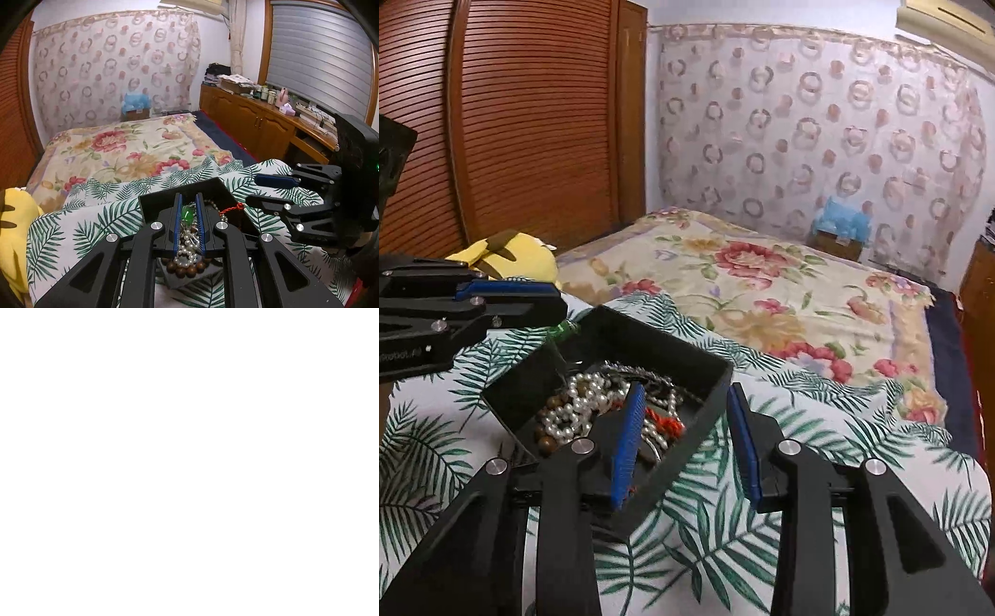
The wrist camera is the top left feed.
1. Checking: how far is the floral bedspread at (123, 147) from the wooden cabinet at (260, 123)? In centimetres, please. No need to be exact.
125 centimeters
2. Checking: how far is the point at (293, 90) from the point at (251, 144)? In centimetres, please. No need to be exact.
87 centimeters
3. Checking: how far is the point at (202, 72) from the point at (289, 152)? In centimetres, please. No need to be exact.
162 centimeters
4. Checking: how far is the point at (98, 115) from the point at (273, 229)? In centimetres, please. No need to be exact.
203 centimeters
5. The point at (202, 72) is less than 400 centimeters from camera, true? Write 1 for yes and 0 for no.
1
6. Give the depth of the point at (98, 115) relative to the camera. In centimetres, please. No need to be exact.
156 centimeters
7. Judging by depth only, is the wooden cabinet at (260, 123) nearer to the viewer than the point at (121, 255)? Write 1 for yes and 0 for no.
0
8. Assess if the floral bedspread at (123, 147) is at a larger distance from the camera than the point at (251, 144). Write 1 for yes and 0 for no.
0
